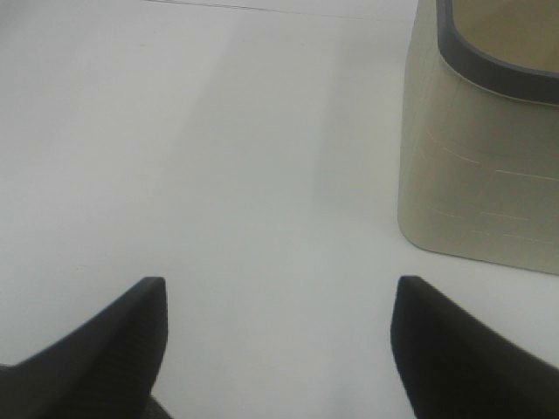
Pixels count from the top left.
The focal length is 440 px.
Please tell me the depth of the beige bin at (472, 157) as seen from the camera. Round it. 31 centimeters.
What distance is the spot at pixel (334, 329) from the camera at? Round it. 36 centimeters.
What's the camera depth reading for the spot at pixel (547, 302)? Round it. 38 centimeters.
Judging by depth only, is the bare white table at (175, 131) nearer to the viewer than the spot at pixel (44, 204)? Nope.
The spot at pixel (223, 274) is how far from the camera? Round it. 39 centimeters.
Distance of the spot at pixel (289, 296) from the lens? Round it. 38 centimeters.
